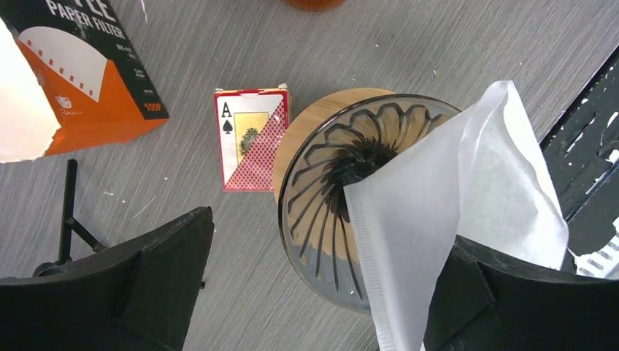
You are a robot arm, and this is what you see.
point (x=557, y=121) z distance from camera: 27.8 cm
point (x=363, y=121) z-depth: 14.8 cm
point (x=328, y=72) depth (from camera): 28.6 cm
point (x=160, y=151) camera range: 31.5 cm
